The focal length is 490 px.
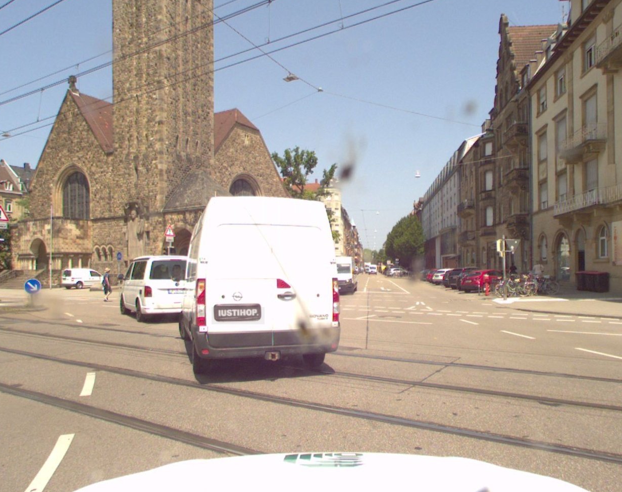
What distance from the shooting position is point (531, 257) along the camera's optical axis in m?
38.1

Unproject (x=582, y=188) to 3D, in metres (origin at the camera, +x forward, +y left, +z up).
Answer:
(29.21, -16.18, 3.32)

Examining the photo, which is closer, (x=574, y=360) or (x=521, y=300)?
(x=574, y=360)

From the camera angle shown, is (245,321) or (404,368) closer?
(245,321)

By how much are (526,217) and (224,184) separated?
31.7 meters

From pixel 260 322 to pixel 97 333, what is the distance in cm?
725

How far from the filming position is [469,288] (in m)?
31.9

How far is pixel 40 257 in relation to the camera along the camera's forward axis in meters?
52.3

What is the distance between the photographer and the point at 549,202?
1365 inches

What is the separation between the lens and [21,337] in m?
11.2

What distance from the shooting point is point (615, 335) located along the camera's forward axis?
11.3 meters

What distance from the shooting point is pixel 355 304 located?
21.9 metres

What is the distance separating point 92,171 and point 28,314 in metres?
37.2

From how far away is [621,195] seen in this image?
24.6 metres

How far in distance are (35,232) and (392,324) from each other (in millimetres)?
46664

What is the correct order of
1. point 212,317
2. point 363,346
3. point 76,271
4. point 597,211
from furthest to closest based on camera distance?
1. point 76,271
2. point 597,211
3. point 363,346
4. point 212,317

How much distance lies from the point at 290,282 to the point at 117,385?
262cm

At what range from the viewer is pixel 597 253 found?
27147mm

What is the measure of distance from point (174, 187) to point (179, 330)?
36.6m

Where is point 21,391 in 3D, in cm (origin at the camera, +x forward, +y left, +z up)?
(613, 365, -182)

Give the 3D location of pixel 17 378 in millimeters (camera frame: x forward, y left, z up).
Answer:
(6971, 4194, -1880)

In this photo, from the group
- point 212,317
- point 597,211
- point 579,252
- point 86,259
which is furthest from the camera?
point 86,259

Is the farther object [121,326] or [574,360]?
[121,326]
